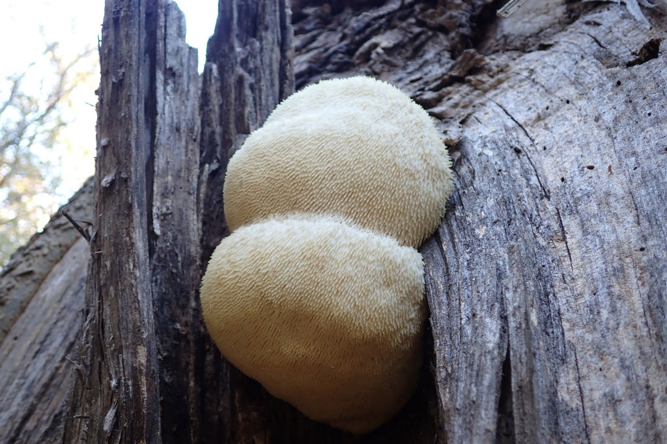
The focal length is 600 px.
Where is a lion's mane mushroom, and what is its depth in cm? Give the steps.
Position in the image: (329, 250)
Edge pixels: (310, 416), (353, 77)
Span in the image = √((353 − 310)² + (416 − 77)²) = 342 px
Actual span ≈ 22.0 cm
Depth = focal length × actual span ÷ span in the image = 600 × 22.0 ÷ 342 = 38.6 cm
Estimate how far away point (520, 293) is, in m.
0.352
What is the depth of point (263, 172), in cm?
40.8
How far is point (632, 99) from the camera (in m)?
0.394
